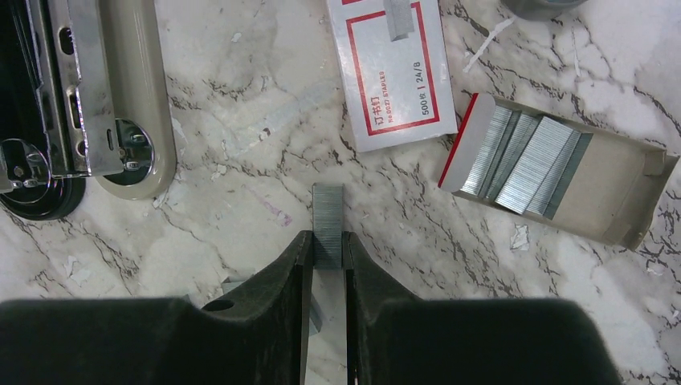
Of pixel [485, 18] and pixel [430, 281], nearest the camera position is pixel [485, 18].
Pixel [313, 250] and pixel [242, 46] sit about 3 inches from each other.
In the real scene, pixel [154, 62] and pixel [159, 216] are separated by 3 inches, point to point.
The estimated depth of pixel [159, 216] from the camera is 6 inches.
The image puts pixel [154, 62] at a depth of 6 inches.
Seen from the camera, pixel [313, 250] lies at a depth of 6 inches.
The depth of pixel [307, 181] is 6 inches.
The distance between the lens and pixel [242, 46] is 6 inches.
